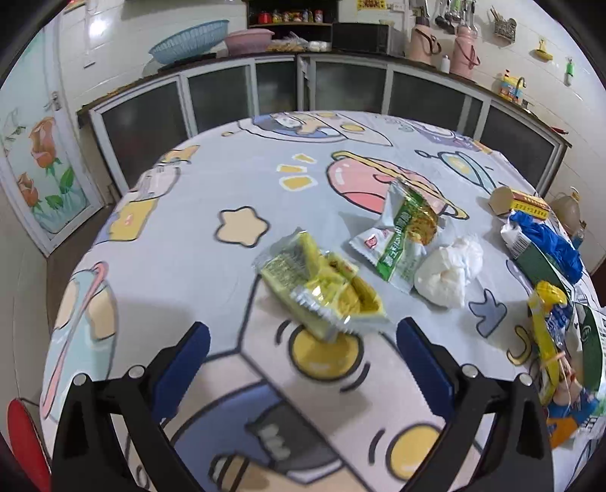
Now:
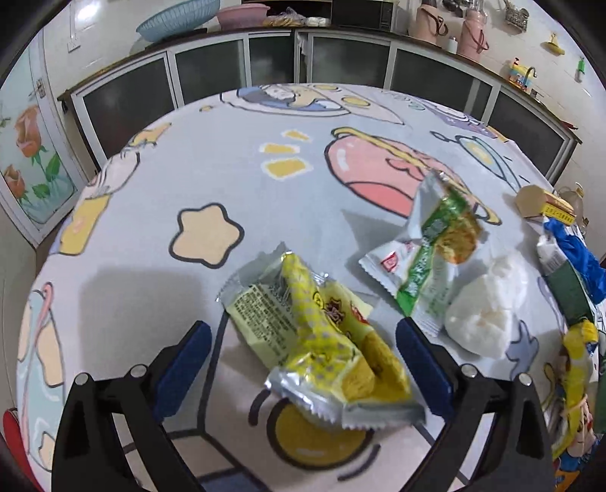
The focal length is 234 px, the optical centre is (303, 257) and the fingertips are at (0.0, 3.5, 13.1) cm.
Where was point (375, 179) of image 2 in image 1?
[364, 190]
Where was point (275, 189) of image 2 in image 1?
[290, 197]
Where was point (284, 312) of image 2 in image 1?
[300, 270]
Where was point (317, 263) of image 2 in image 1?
[321, 244]
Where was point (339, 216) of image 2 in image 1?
[336, 216]
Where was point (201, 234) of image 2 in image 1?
[238, 226]
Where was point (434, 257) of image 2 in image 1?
[406, 241]
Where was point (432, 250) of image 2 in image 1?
[404, 235]
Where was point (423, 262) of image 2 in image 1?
[397, 244]
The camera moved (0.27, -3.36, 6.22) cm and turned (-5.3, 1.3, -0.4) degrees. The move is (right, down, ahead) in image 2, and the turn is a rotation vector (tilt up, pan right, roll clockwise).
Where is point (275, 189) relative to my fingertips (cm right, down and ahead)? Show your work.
In image 1: (290, 197)
Lens distortion: small
Corrected for the turn = (290, 197) rotated by (5.3, -1.3, 0.4) degrees = (285, 173)
Parallax in y = 173 - 189 = -16 px
Pixels from centre = 173 - 257 = -84 px
Depth = (focal length × move down - pixels from centre × move ahead) / parallax = (234 × (-3.36) - (-84) × 6.22) / (-16) = (-786.24 - (-522.48)) / (-16) = -263.76 / (-16) = 16.5 cm
Right of the camera ≈ -2.0 cm
Down from the camera ≈ -5.0 cm
Offset = (right, down, depth) - fingertips = (-2.0, -5.0, 16.5) - (0.0, 3.5, 13.1) = (-2.0, -8.5, 3.4) cm
Would closing now pinch that exact spot? no
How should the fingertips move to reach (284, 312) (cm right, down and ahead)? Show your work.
In image 1: (300, 270)
Lens distortion: small
Corrected for the turn = (300, 270) rotated by (5.3, -1.3, 0.4) degrees = (295, 248)
Parallax in y = 248 - 312 = -64 px
Pixels from centre = 248 - 257 = -9 px
Depth = (focal length × move down - pixels from centre × move ahead) / parallax = (234 × (-3.36) - (-9) × 6.22) / (-64) = (-786.24 - (-55.98)) / (-64) = -730.26 / (-64) = 11.4 cm
Right of the camera = (x - centre x) × depth / focal length = (284 - 303) × 11.4 / 234 = -0.9 cm
Down from the camera = (y - centre y) × depth / focal length = (312 - 257) × 11.4 / 234 = 2.7 cm
Offset = (right, down, depth) - fingertips = (-0.9, 2.7, 11.4) - (0.0, 3.5, 13.1) = (-0.9, -0.8, -1.7) cm
Would closing now pinch that exact spot? maybe
